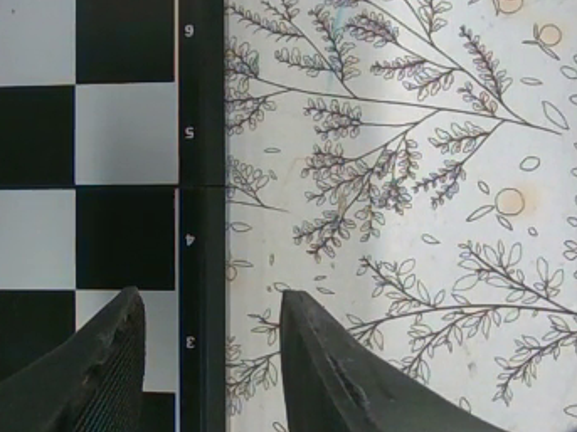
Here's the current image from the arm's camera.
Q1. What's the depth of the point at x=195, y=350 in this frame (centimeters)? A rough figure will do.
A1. 22

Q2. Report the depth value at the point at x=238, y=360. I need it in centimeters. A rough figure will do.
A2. 24

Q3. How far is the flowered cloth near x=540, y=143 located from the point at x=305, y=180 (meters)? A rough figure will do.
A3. 0.08

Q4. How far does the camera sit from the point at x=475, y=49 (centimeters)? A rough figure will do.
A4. 24

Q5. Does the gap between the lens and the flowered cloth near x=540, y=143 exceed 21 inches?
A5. No.

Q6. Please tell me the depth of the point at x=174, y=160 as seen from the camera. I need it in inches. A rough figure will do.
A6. 9

